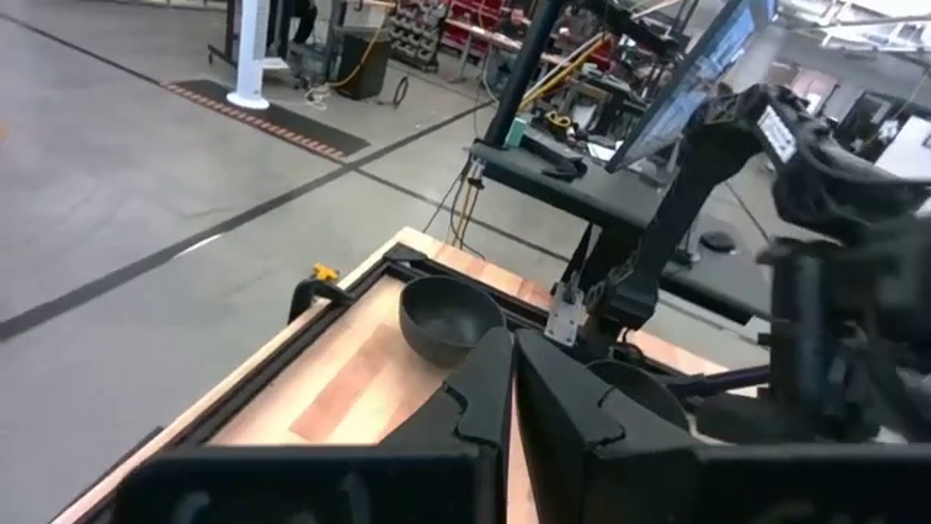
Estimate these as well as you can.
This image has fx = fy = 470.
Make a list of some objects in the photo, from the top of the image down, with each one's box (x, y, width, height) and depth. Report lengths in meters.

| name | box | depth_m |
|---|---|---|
| black floor mat | [164, 80, 205, 79] | 3.320 |
| orange and black clamp | [288, 263, 67, 62] | 0.656 |
| black bowl | [399, 277, 106, 90] | 0.703 |

